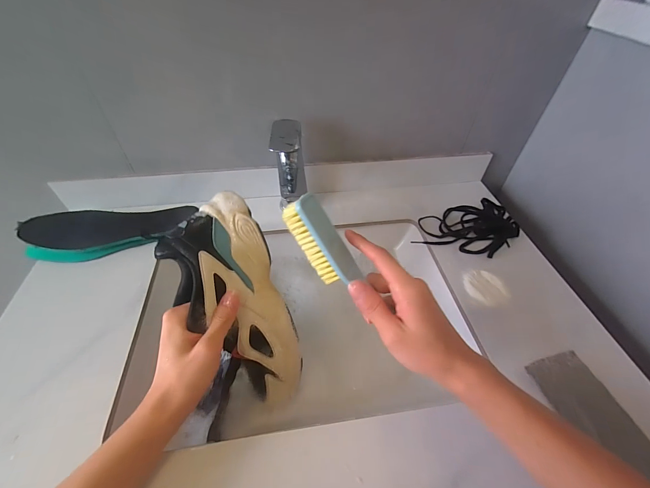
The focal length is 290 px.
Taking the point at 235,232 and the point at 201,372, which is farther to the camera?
the point at 235,232

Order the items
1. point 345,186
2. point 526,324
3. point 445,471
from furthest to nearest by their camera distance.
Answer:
point 345,186 > point 526,324 > point 445,471

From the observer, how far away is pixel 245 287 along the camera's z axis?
339mm

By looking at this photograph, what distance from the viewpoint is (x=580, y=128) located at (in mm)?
495

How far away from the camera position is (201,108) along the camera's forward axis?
579 millimetres

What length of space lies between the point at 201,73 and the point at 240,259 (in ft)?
1.391

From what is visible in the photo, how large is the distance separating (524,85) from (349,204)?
15.38 inches

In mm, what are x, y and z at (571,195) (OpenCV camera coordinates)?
(441, -87, 527)

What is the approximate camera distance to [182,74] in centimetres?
53.9

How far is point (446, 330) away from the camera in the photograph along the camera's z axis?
280mm

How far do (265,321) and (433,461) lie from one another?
233 mm

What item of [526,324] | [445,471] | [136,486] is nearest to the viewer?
[136,486]

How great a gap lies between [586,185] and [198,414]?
68.6 cm

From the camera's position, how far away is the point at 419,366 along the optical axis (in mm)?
266

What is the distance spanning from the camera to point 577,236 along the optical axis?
20.58 inches

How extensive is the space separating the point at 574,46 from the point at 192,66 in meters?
0.644

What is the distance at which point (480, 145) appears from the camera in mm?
575

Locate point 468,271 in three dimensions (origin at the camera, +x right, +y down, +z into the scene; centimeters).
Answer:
(22.2, 4.3, 45.7)

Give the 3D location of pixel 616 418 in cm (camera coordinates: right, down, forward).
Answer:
(32.0, 19.1, 32.3)

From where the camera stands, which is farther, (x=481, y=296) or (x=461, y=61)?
(x=461, y=61)

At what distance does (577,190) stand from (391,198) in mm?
319

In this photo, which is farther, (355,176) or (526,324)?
(355,176)

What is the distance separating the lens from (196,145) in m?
0.589
